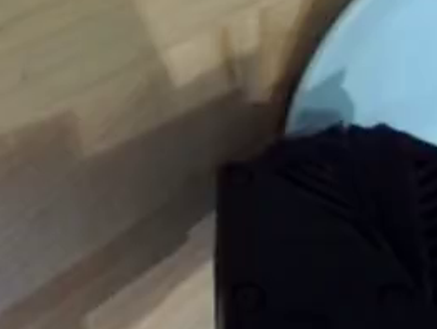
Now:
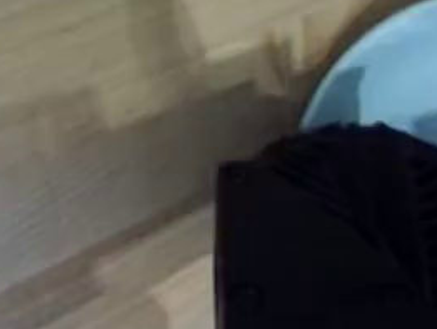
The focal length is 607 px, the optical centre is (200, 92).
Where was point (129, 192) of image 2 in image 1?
[67, 229]
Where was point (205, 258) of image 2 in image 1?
[152, 290]
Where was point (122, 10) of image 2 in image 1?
[60, 6]
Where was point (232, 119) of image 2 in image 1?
[184, 131]
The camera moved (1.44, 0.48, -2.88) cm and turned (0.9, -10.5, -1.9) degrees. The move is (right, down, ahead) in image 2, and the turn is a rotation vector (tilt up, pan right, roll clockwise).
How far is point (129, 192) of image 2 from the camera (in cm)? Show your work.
Same point in image 1: (67, 229)
Lens distortion: small
Corrected for the turn = (67, 229) rotated by (-0.9, 10.5, 1.9) degrees = (176, 233)
Disparity in x = 176 - 129 = 47 px
Pixels from centre = 176 - 200 = -24 px
Depth = (focal length * move right - pixels from centre * move ahead) / disparity = (607 * 1.44 - (-24) * (-2.88)) / 47 = (874.08 - 69.12) / 47 = 804.96 / 47 = 17.1 cm
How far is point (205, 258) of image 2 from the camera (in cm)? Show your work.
Same point in image 1: (152, 290)
Lens distortion: small
Corrected for the turn = (152, 290) rotated by (-0.9, 10.5, 1.9) degrees = (257, 301)
Disparity in x = 257 - 205 = 52 px
Pixels from centre = 257 - 200 = 57 px
Depth = (focal length * move right - pixels from centre * move ahead) / disparity = (607 * 1.44 - 57 * (-2.88)) / 52 = (874.08 - (-164.16)) / 52 = 1038.24 / 52 = 20.0 cm
